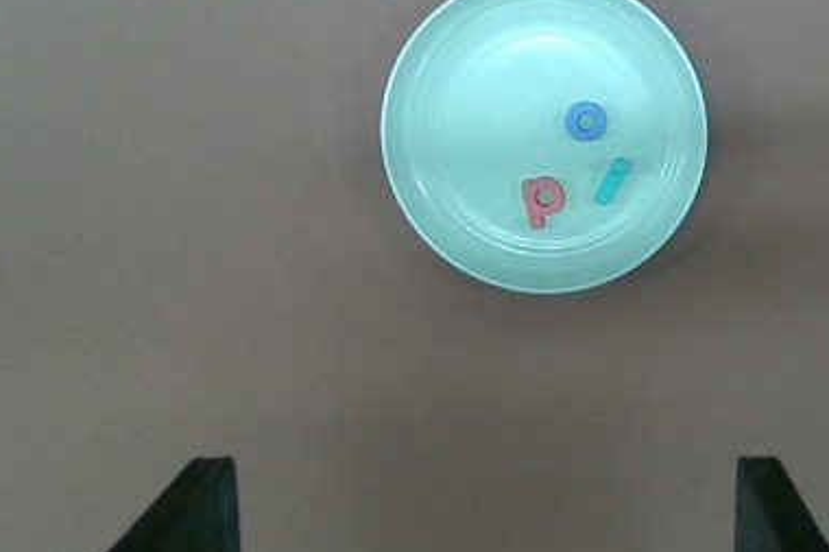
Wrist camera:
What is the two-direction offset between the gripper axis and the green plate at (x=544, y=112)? Right 10 millimeters and up 57 millimeters.
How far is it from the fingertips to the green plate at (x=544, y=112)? Roughly 371 millimeters.
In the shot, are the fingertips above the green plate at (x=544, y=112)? No.
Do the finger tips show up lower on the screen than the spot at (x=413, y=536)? No.
